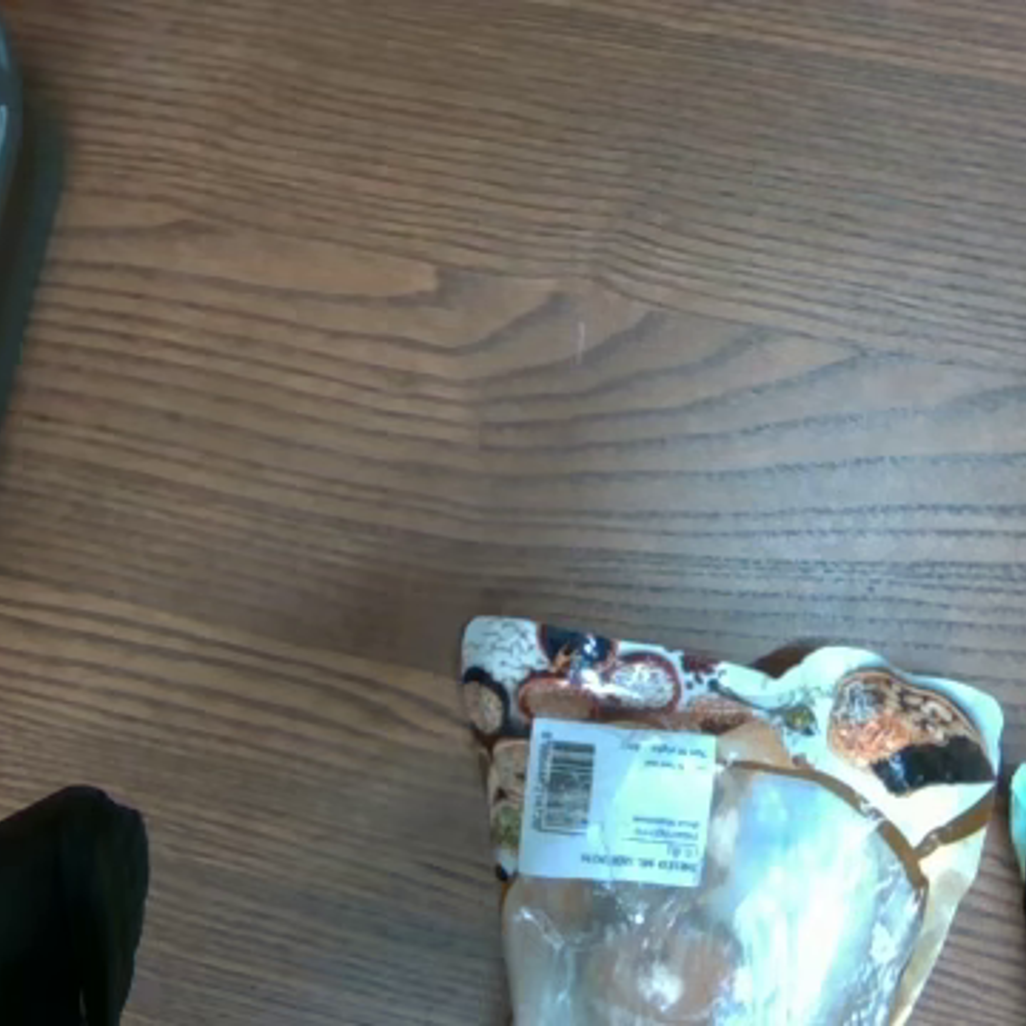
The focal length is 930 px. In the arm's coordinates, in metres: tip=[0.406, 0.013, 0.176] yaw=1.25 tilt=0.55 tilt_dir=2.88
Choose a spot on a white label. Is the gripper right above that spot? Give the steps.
White label: pixel (617, 782)
Spot straight below the gripper: (593, 693)
Offset right in the image: about 0.006 m
Offset up in the image: about -0.022 m
Image right, in the arm's axes = (cos(yaw), sin(yaw)) = (cos(1.25), sin(1.25)) = (0.315, 0.949)
Image up, in the arm's axes = (-sin(yaw), cos(yaw)) = (-0.949, 0.315)
Move = offset right * image right + offset up * image up = 0.006 * (0.315, 0.949) + (-0.022) * (-0.949, 0.315) = (0.023, -0.001) m
Goal = tip + move = (0.406, 0.013) + (0.023, -0.001) = (0.429, 0.012) m
Length of the move = sqrt(0.023^2 + (-0.001)^2) = 0.023 m
Lined up (within 0.02 m)? 0.023 >= 0.02, so no
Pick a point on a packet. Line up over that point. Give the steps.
Packet: pixel (736, 810)
Spot straight below the gripper: (593, 693)
Offset right in the image: about 0.039 m
Offset up in the image: about -0.031 m
Image right, in the arm's axes = (cos(yaw), sin(yaw)) = (cos(1.25), sin(1.25)) = (0.315, 0.949)
Image up, in the arm's axes = (-sin(yaw), cos(yaw)) = (-0.949, 0.315)
Move = offset right * image right + offset up * image up = 0.039 * (0.315, 0.949) + (-0.031) * (-0.949, 0.315) = (0.042, 0.027) m
Goal = tip + move = (0.406, 0.013) + (0.042, 0.027) = (0.448, 0.040) m
Length of the move = sqrt(0.042^2 + 0.027^2) = 0.050 m
Lined up before moving (within 0.02 m)? 0.050 >= 0.02, so no
